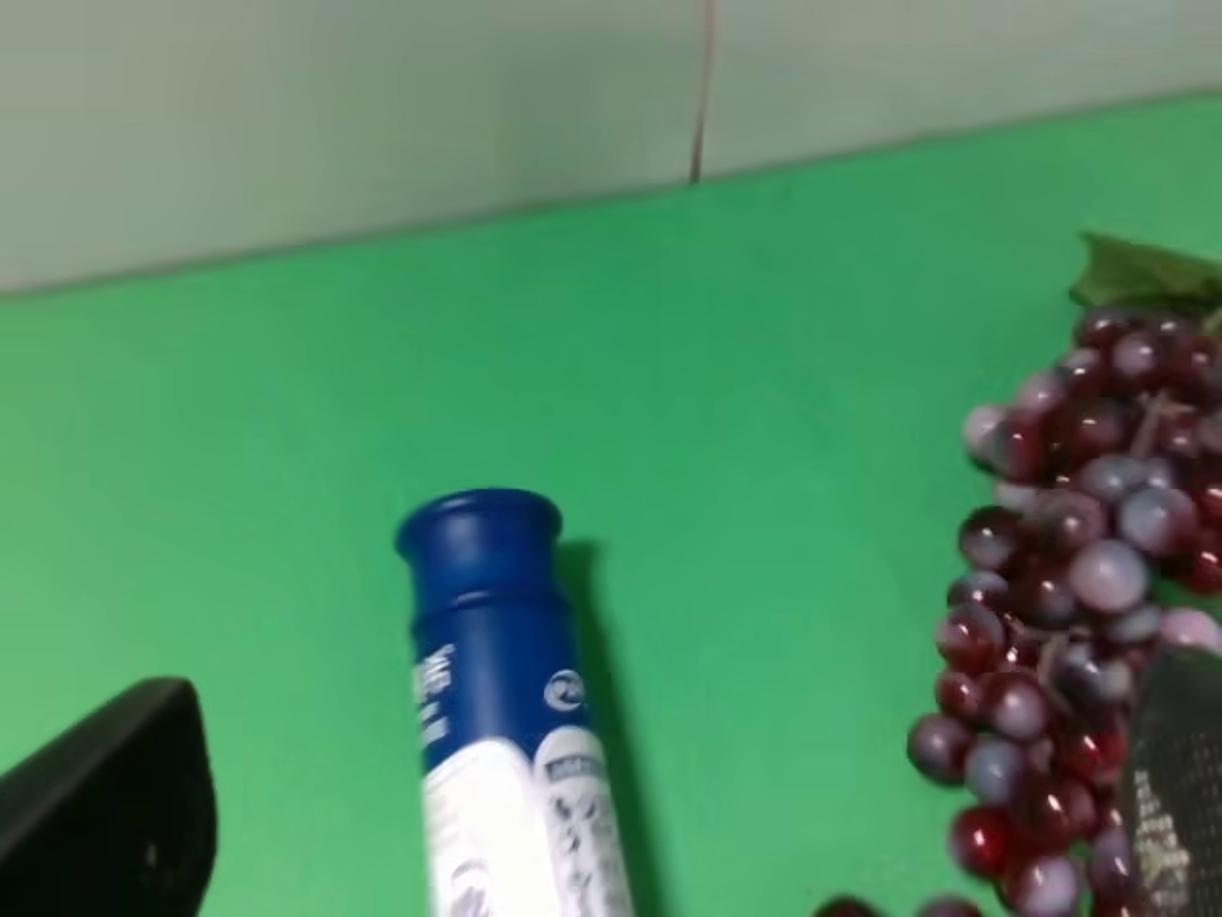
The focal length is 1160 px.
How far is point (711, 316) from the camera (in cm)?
45.3
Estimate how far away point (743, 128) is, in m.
0.52
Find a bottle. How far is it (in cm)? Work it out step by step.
Location: (493, 688)
Endpoints: (417, 715), (584, 700)
Span in pixels = √((584 − 417)² + (715 − 700)²) = 168 px
True span ≈ 4.6 cm
Depth = focal length × true span / span in pixels = 1160 × 4.6 / 168 = 31.8 cm
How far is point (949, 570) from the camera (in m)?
0.37
